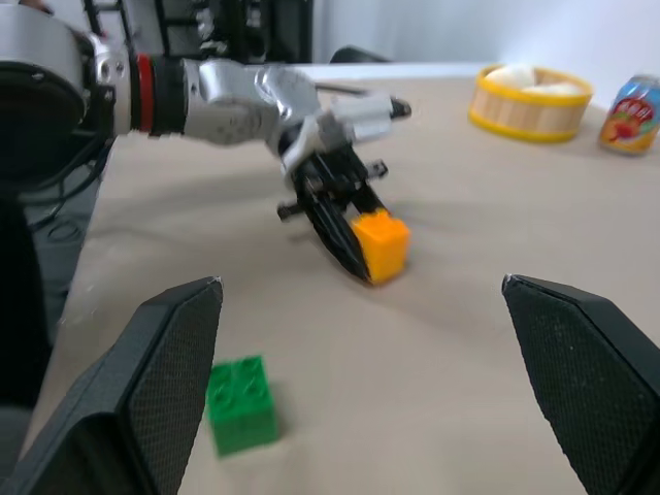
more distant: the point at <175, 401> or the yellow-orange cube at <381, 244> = The yellow-orange cube at <381, 244>
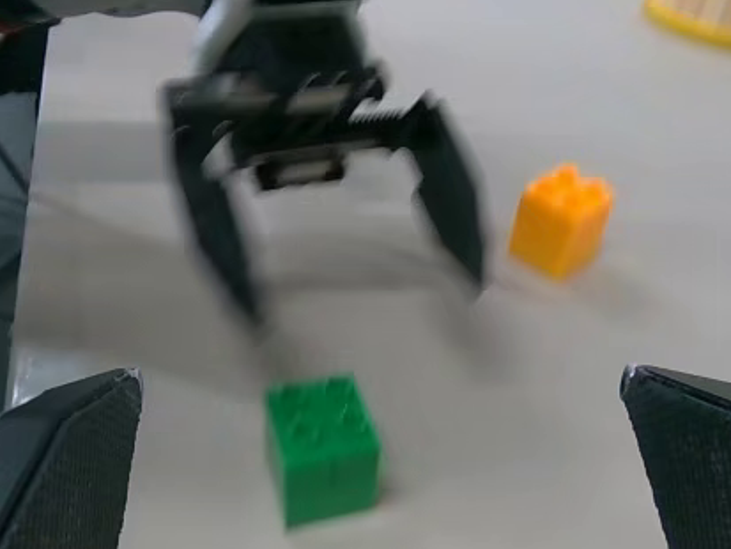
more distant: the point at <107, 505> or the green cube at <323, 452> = The green cube at <323, 452>
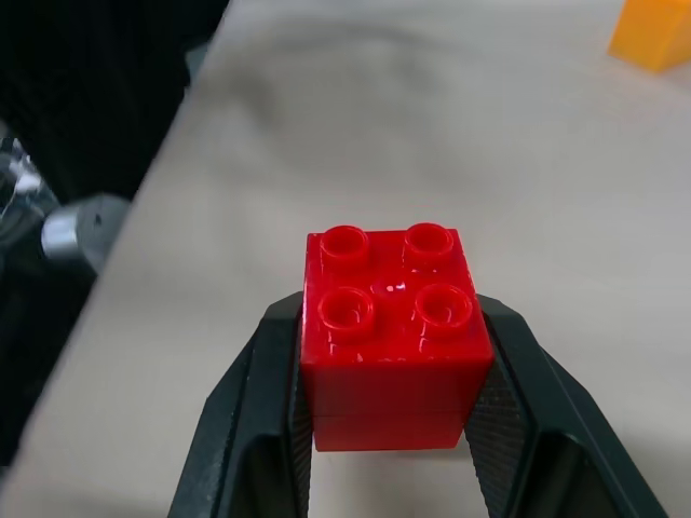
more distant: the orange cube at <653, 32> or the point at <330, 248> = The orange cube at <653, 32>
